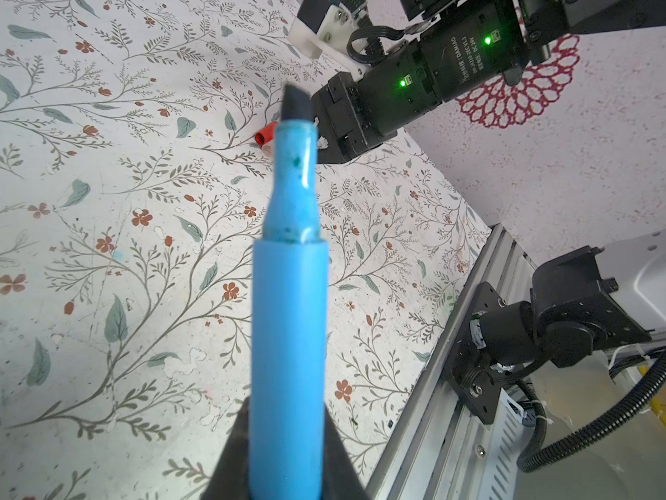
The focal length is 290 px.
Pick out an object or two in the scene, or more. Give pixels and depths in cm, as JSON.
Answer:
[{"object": "blue pen", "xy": [287, 325], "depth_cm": 5.3}]

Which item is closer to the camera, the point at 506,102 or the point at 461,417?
the point at 461,417

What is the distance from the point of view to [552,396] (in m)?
0.459

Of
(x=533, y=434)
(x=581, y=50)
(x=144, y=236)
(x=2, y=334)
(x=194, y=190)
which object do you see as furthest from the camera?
(x=581, y=50)

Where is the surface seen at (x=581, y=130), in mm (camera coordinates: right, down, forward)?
(393, -181, 541)

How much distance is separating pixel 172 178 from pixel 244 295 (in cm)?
12.8

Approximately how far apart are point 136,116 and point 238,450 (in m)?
0.316

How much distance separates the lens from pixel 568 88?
52.6cm

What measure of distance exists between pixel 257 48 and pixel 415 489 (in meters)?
0.561

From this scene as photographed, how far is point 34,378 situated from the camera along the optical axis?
0.148 m

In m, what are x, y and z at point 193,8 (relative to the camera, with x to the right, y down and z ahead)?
(-0.209, -0.338, 0.400)

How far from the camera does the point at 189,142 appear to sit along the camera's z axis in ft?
0.949

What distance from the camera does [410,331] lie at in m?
0.360

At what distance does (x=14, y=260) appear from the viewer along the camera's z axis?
0.533 ft

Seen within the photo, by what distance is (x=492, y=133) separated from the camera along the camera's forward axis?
59.8 centimetres

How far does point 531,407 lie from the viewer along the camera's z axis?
42.3 cm

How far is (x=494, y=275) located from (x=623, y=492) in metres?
0.285

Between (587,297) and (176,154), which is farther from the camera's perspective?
(587,297)
